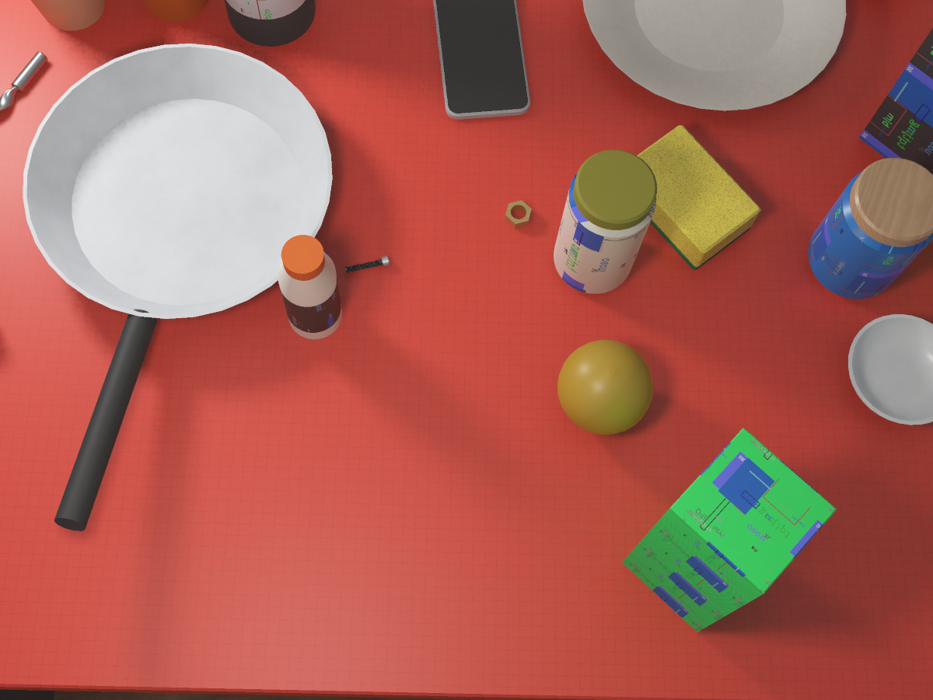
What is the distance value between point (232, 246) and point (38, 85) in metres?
0.23

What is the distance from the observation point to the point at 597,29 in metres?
1.07

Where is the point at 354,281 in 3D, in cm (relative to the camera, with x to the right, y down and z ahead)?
(-9.0, -5.5, 100.9)

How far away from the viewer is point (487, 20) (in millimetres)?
1086

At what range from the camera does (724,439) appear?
0.98m

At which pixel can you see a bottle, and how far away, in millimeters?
[309, 288], 904 millimeters

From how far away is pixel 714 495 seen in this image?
76.6cm

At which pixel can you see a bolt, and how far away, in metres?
(368, 264), 1.007 metres

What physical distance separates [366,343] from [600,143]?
264 mm

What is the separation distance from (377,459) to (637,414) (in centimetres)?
20.0

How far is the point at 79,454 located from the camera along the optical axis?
889mm

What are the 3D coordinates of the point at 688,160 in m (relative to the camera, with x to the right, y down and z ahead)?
(0.179, -0.153, 1.015)

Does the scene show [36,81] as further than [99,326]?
Yes

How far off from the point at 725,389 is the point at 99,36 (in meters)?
0.60

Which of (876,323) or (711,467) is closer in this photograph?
(711,467)

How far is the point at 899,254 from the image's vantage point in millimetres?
931

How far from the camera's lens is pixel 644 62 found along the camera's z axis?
1073 millimetres

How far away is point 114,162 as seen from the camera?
1.03m

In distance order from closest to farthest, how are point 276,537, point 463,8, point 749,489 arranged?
point 749,489, point 276,537, point 463,8
